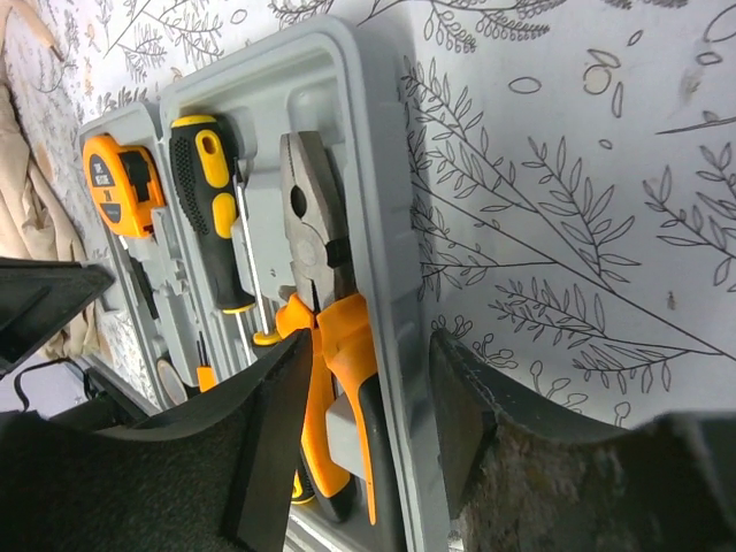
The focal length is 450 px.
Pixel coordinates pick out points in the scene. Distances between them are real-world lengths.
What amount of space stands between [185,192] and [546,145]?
5.78 inches

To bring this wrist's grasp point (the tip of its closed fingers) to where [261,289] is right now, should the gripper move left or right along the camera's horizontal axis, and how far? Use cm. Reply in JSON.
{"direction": "left", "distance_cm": 4.5}

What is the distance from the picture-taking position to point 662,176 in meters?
0.094

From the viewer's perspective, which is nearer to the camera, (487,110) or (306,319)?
(487,110)

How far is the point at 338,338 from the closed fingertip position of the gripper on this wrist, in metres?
0.010

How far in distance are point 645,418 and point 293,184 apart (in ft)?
0.393

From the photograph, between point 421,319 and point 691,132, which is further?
point 421,319

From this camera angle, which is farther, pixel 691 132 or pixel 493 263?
pixel 493 263

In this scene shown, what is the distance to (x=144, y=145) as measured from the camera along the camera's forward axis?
0.237 metres

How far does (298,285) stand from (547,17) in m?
0.108

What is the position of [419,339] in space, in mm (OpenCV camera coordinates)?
(15, 19, 147)

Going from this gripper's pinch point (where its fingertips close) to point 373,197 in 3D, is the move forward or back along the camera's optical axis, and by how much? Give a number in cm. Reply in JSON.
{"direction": "back", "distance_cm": 2.4}

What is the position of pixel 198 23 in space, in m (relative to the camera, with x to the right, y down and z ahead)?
(-0.075, -0.111, 0.192)

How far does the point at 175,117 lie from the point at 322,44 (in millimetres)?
96

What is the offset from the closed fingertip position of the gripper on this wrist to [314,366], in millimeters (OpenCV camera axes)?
(-21, 13, 18)

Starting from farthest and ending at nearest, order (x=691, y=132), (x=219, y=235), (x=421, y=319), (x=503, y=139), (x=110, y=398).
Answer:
(x=110, y=398), (x=219, y=235), (x=421, y=319), (x=503, y=139), (x=691, y=132)

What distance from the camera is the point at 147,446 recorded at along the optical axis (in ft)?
0.147

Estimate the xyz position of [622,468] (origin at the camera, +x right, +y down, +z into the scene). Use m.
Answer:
(0.022, 0.017, 0.040)

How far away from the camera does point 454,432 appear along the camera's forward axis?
102 mm

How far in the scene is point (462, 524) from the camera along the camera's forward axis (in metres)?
0.094

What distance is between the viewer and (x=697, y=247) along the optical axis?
0.307 ft

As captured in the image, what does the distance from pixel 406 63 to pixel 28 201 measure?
1.535ft

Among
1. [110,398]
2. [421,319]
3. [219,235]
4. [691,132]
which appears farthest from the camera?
[110,398]

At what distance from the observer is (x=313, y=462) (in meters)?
0.183

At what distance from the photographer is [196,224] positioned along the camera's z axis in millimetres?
195

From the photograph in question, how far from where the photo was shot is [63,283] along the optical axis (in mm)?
291

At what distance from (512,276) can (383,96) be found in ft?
0.202
